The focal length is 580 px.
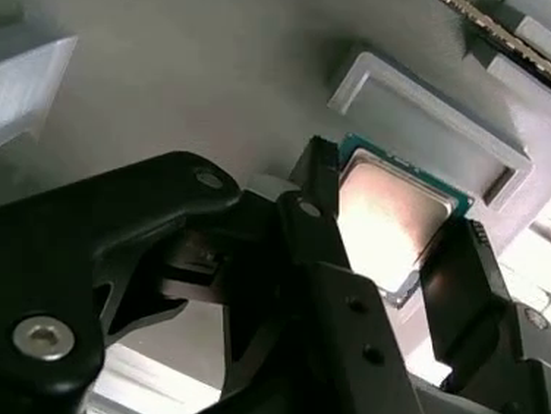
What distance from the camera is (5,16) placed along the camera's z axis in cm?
17.0

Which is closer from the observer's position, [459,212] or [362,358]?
[362,358]

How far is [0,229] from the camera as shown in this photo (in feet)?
0.27

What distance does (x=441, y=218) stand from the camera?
146 mm

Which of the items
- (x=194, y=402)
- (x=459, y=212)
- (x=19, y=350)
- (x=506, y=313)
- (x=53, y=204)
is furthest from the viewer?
(x=194, y=402)

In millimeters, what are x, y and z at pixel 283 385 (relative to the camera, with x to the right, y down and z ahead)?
(1, 24, 77)

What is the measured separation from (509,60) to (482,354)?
69 millimetres

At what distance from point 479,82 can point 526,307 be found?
70 millimetres

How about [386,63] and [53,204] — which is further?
[386,63]

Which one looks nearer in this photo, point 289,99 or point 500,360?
point 500,360

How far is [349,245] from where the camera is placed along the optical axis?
151mm

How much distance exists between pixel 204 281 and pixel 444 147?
0.270ft

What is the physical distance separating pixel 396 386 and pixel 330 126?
0.11 metres

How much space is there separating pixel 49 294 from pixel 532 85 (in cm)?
11.5

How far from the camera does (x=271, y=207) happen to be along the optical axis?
0.386 ft

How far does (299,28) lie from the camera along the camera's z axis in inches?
6.29

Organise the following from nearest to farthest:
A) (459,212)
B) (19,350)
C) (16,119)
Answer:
(19,350) → (459,212) → (16,119)

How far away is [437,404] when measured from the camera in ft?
0.27

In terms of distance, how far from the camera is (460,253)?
0.14m

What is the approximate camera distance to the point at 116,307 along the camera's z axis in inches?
3.90

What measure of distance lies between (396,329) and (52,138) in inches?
4.93

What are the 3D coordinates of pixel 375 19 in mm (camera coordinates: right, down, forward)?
(27, -50, 156)

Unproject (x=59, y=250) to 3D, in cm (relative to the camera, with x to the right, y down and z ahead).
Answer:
(-2.9, 0.6, 8.2)
